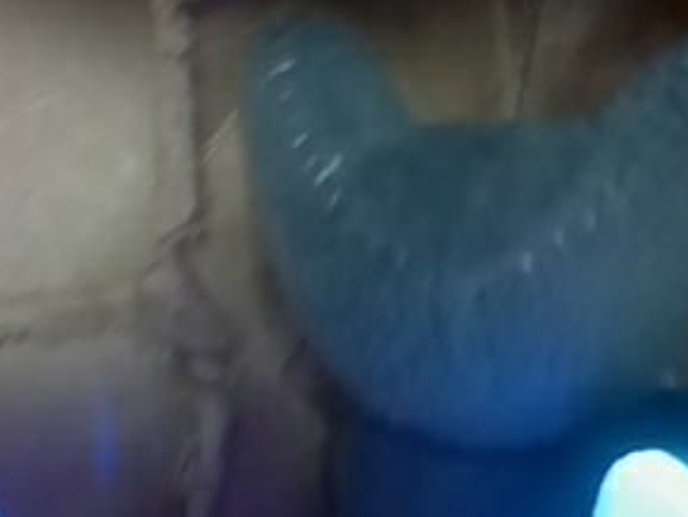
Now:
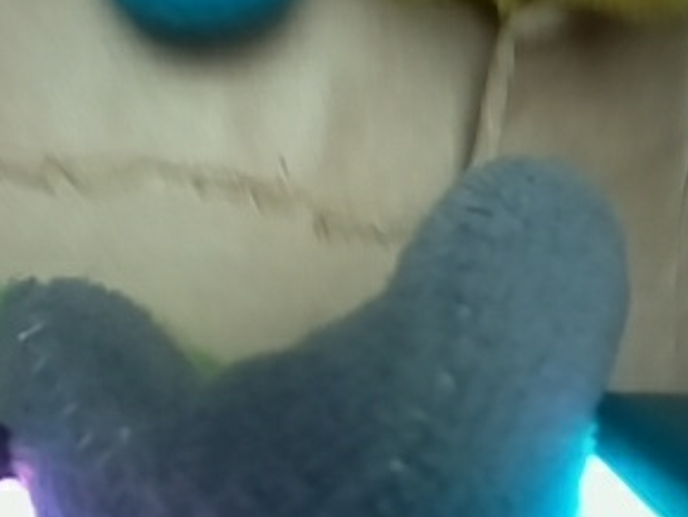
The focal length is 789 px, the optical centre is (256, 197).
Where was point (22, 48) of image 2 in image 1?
out of view
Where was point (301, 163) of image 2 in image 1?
out of view
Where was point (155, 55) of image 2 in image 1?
out of view
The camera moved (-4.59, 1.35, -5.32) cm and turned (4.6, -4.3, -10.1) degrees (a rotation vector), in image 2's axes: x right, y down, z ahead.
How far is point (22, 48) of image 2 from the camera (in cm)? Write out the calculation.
Same point in image 1: out of view, so can't triangulate
Estimated depth ≈ 14.4 cm
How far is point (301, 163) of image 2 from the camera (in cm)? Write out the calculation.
Same point in image 1: out of view, so can't triangulate
Estimated depth ≈ 15.0 cm
